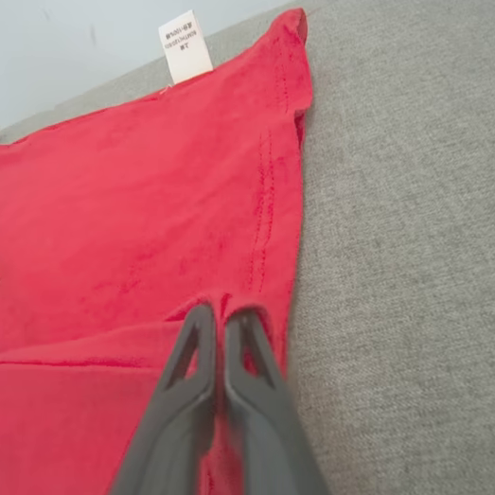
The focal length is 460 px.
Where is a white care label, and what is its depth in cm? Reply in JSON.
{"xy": [187, 56], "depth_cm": 26.2}
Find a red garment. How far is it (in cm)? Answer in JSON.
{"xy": [91, 226], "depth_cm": 22.5}
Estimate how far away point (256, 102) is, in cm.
23.3
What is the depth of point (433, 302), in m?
0.144
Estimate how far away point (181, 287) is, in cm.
17.9
